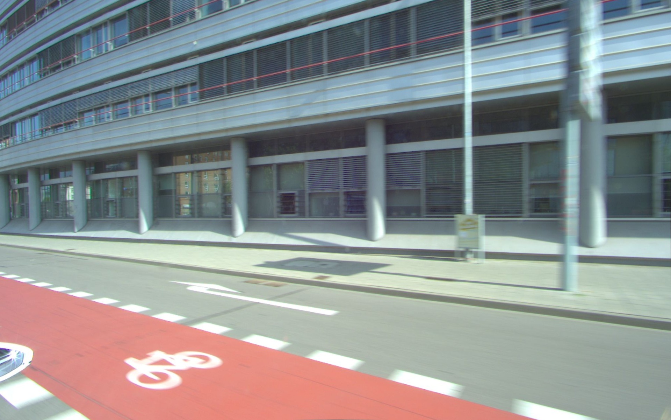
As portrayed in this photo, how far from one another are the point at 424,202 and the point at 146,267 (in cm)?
899

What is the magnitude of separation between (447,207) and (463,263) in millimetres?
2354

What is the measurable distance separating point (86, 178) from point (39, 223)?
21.3 feet

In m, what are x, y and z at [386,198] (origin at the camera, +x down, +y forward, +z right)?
(-0.62, 12.19, 1.81)

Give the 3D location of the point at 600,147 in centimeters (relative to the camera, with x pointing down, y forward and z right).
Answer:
(-169, 882, 681)

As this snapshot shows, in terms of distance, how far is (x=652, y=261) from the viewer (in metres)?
8.32

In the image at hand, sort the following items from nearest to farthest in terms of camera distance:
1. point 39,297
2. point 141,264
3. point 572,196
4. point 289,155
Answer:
1. point 572,196
2. point 39,297
3. point 141,264
4. point 289,155

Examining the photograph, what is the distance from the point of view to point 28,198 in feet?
81.5

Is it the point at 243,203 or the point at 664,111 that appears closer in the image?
the point at 664,111

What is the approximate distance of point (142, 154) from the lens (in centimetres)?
1665

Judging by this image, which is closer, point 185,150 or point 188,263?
point 188,263

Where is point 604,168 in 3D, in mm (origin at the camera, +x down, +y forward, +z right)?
(-1185, 8904, 6978)

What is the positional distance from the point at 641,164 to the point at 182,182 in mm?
17568

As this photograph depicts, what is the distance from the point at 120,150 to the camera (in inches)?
664

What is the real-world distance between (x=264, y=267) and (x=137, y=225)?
11.4 m

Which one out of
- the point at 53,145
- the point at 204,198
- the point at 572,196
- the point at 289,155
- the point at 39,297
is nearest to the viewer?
the point at 572,196

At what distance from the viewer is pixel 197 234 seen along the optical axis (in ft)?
49.7

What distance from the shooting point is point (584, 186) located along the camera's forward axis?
8.99 metres

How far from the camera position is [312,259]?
10.6 meters

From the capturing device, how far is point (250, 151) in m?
14.8

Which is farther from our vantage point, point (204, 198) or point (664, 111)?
point (204, 198)

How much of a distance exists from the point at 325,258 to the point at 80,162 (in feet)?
56.4

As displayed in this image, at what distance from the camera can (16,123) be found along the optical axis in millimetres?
23009
